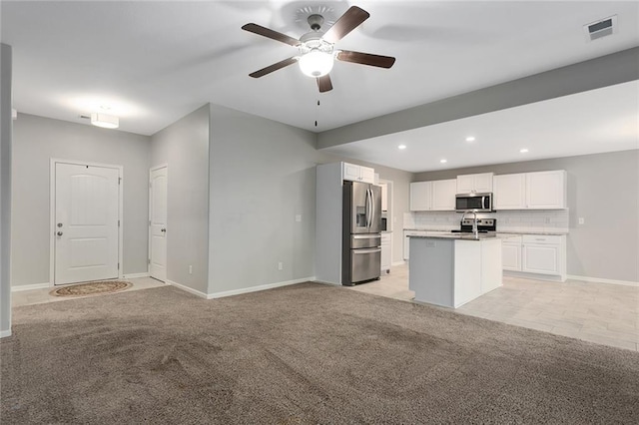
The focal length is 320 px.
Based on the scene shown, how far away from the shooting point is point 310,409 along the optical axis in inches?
75.4

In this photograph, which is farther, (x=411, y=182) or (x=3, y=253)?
(x=411, y=182)

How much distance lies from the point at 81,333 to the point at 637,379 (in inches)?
187

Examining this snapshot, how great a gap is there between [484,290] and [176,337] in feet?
14.2

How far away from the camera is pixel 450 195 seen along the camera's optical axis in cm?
788

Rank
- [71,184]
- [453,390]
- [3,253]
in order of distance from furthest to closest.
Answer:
[71,184]
[3,253]
[453,390]

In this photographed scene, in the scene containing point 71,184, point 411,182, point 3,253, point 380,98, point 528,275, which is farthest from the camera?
point 411,182

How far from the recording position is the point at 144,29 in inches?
107

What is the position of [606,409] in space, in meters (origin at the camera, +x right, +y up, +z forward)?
(1.77, -1.22, 1.96)

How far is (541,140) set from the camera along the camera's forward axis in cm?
512

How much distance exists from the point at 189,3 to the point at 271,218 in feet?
10.9

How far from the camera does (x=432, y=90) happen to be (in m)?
3.95

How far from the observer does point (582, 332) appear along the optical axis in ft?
10.8

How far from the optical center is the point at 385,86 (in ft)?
12.6

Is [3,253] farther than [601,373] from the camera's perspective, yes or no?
Yes

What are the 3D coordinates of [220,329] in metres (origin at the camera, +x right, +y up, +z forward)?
(-1.02, -1.21, 3.27)

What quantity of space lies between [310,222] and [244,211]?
4.61ft

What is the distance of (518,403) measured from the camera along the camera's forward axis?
79.0 inches

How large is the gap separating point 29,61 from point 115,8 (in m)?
1.69

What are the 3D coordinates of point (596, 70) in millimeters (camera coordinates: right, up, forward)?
(2709, 1391, 3109)

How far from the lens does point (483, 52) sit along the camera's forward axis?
3.05m

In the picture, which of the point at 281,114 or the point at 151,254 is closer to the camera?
the point at 281,114

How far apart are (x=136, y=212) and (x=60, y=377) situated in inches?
171
